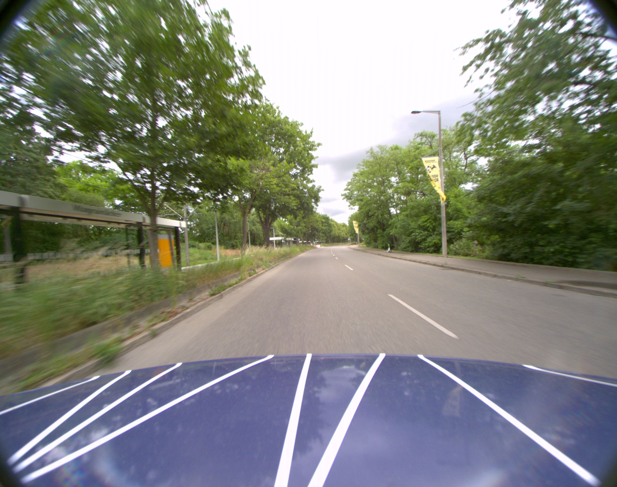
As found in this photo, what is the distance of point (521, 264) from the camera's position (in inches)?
421

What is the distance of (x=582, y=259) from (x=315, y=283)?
402 inches

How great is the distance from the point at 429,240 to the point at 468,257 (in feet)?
12.6

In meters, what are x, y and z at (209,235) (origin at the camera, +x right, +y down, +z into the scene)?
(-20.97, -2.24, 45.36)

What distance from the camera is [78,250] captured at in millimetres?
20726

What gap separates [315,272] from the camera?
12.3 metres

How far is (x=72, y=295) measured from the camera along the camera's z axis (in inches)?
141

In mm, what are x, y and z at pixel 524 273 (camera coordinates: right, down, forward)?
(8560, 1094, 8656)

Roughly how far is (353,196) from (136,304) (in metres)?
40.8

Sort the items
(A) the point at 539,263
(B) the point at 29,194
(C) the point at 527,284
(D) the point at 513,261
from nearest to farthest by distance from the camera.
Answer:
(C) the point at 527,284 < (A) the point at 539,263 < (D) the point at 513,261 < (B) the point at 29,194

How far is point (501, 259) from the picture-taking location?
1256 centimetres

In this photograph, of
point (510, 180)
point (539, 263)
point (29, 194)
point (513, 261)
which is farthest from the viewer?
point (29, 194)

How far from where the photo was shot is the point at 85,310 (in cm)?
342

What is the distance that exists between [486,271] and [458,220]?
10136 mm

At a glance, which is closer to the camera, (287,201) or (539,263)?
(539,263)

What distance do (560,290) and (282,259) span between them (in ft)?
55.1

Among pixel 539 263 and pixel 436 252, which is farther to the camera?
pixel 436 252

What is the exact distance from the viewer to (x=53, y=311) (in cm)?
283

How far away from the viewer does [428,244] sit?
19112 millimetres

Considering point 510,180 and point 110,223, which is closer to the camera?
point 110,223

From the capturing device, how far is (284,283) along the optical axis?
957cm

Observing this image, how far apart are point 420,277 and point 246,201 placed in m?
13.2

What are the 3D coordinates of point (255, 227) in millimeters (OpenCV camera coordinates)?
(-15705, -5190, 62281)
